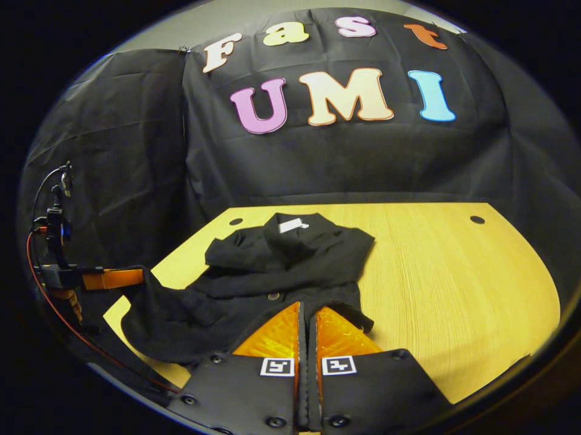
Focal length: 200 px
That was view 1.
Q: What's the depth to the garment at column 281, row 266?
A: 0.370 m
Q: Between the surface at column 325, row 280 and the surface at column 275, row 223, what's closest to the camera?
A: the surface at column 325, row 280
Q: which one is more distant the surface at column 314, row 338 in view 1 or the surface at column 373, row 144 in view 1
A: the surface at column 373, row 144 in view 1
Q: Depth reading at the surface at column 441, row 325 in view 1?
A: 0.183 m
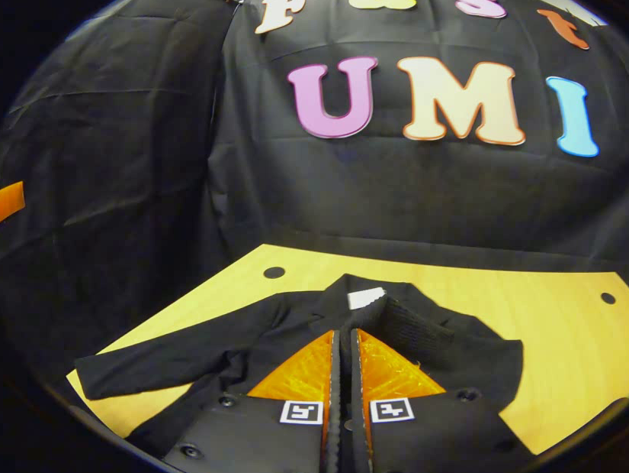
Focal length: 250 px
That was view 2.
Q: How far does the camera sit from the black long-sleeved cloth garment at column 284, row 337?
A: 0.316 m
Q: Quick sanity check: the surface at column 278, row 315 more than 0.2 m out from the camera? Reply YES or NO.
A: YES
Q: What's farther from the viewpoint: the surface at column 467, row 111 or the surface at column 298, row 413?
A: the surface at column 467, row 111
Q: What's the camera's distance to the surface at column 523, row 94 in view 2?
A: 0.411 m
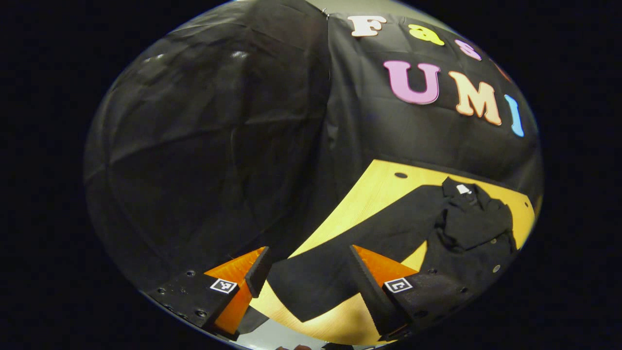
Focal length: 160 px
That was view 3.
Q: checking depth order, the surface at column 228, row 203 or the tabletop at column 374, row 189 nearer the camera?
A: the surface at column 228, row 203
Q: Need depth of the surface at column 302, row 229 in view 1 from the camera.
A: 0.515 m
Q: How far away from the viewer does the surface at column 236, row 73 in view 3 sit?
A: 0.255 m
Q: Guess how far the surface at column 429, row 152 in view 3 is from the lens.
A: 0.609 m
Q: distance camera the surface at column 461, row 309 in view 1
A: 0.190 m
